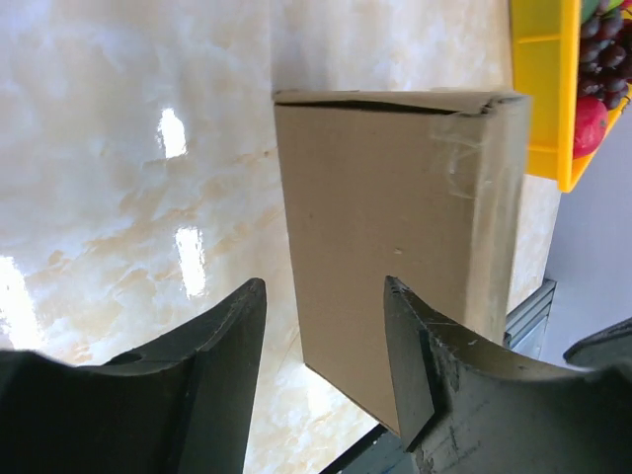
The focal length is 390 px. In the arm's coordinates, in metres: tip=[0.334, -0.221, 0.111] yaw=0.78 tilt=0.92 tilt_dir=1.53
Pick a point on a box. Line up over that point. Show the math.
Box: at (402, 182)
Going straight down, the gripper lands at: (207, 236)
Error right in the image: about 0.046 m
Error up in the image: about 0.035 m
Image right, in the arm's axes = (cos(yaw), sin(yaw)) = (cos(0.78), sin(0.78)) = (0.711, 0.703)
Image up, in the arm's axes = (-sin(yaw), cos(yaw)) = (-0.703, 0.711)
Move = error right * image right + error up * image up = 0.046 * (0.711, 0.703) + 0.035 * (-0.703, 0.711) = (0.008, 0.057) m
Target = tip + move = (0.334, -0.221) + (0.008, 0.057) = (0.342, -0.164) m
Distance to move = sqrt(0.008^2 + 0.057^2) = 0.058 m
Lined up before the move (within 0.02 m)? 0.058 >= 0.02, so no
